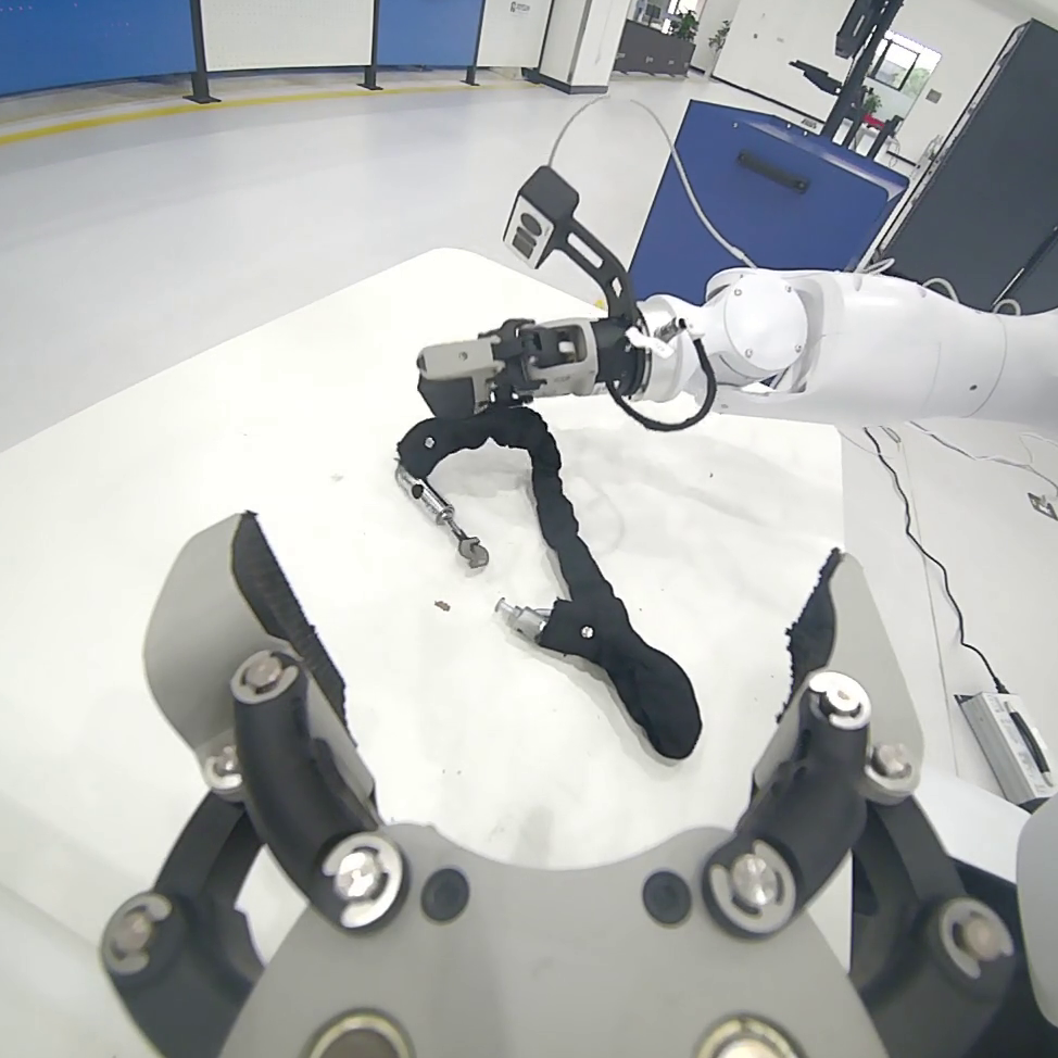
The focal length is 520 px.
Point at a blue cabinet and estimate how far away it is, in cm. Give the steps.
Pixel: (766, 196)
Endpoints: (659, 188), (858, 260)
Apparent size = √((858 - 659)² + (260 - 188)²) = 212 px
True size ≈ 41.2 cm
Distance from the camera = focal length · true size / apparent size = 520 · 41.2 / 212 = 101.1 cm
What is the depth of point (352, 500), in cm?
37.9
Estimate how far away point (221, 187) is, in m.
1.965
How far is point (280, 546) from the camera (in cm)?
33.6
